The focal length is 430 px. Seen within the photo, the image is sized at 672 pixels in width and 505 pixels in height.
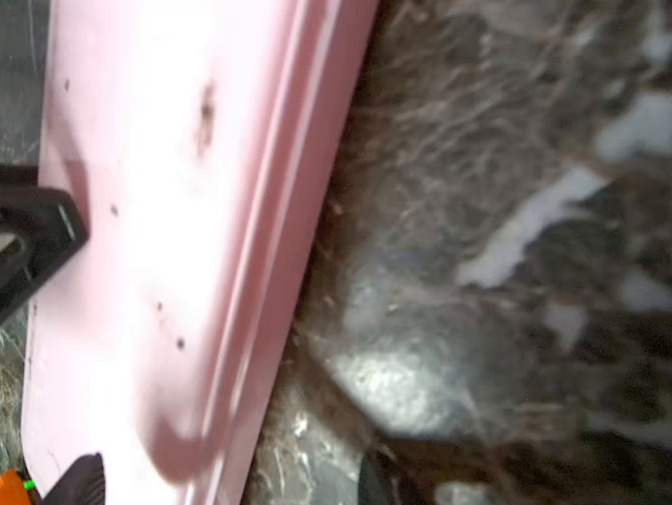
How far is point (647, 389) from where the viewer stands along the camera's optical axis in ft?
0.25

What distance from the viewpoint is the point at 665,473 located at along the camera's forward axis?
0.08 metres

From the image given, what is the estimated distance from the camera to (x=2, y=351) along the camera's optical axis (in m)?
0.22

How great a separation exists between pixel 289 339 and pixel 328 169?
0.04 meters

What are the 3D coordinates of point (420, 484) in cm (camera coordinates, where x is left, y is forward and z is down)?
(-1.5, 9.7, 4.3)

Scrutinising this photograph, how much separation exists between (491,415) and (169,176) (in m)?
0.08

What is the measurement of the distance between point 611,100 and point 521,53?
0.046 feet

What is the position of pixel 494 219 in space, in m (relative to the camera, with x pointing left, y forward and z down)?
(-0.026, 0.083, -0.006)

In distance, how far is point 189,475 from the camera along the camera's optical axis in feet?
0.34

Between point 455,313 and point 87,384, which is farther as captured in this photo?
point 87,384

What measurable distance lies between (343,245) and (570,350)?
4.2 cm

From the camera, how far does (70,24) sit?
0.362ft

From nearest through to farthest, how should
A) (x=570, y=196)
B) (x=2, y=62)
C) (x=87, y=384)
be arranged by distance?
(x=570, y=196) → (x=87, y=384) → (x=2, y=62)

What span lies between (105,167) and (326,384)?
78 millimetres

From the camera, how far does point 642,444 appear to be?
0.08 metres

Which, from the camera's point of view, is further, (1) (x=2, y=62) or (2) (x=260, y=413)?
(1) (x=2, y=62)

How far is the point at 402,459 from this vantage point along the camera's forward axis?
0.322 ft

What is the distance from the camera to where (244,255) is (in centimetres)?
8.8

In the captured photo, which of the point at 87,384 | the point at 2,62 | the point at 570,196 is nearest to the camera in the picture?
the point at 570,196

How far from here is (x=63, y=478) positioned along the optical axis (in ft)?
0.24

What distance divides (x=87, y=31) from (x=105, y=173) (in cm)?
3.8

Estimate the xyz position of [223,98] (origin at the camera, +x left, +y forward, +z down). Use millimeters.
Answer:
(22, 82, -29)
